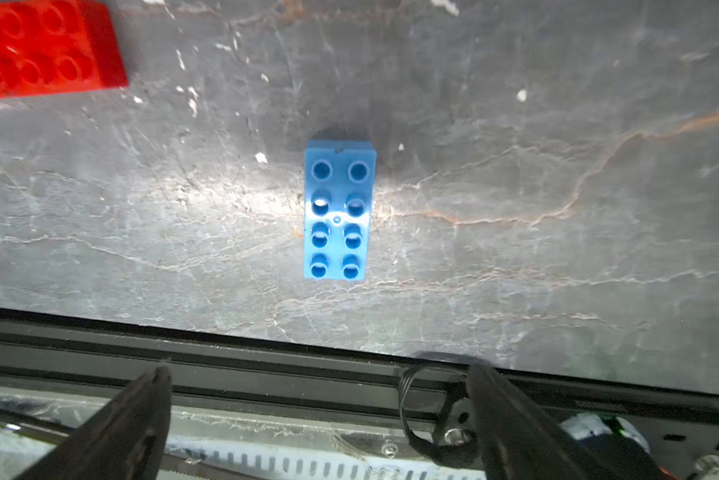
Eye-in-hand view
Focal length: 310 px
TCP to the flat blue eight-stud brick at [338, 210], side/vertical/depth components?
Options: right 0.7 cm, up 2.4 cm and forward 6.5 cm | right 0.7 cm, down 2.4 cm and forward 6.5 cm
Answer: right 0.7 cm, up 2.4 cm and forward 6.5 cm
